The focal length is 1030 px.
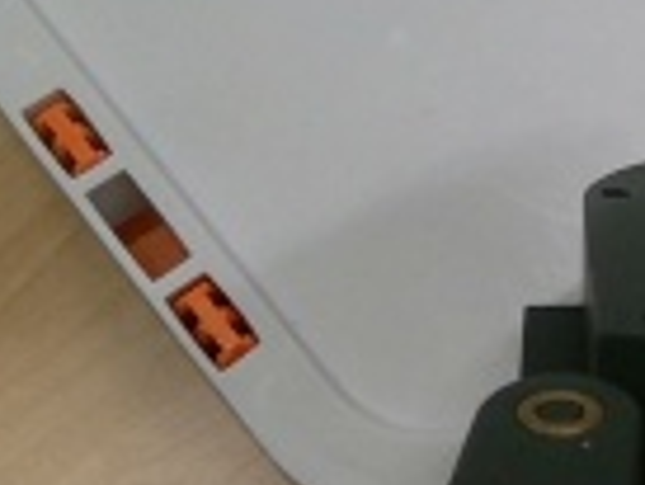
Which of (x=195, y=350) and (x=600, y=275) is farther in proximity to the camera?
(x=195, y=350)

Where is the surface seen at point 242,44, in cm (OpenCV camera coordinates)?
(-0.8, -2.3, 12.2)

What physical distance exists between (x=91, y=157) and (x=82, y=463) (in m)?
0.179

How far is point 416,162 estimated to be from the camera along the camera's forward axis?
0.382ft

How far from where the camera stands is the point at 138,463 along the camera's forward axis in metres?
0.279

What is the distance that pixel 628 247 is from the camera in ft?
0.282

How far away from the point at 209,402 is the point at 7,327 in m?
0.056

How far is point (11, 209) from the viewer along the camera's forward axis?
305 mm

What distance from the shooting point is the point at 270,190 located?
11.6cm

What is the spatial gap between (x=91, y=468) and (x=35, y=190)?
0.079m

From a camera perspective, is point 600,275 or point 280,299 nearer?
point 600,275

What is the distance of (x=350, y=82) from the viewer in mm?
120

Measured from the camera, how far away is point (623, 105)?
11.7cm

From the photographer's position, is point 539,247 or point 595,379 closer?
point 595,379

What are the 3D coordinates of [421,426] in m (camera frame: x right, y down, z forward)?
(0.010, 0.019, 0.107)

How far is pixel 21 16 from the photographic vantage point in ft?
0.404

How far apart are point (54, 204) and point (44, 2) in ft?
0.605

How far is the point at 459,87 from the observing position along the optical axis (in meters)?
0.119

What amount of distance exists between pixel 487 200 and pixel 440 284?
0.011m

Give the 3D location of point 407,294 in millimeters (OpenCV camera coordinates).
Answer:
(9, 6, 112)
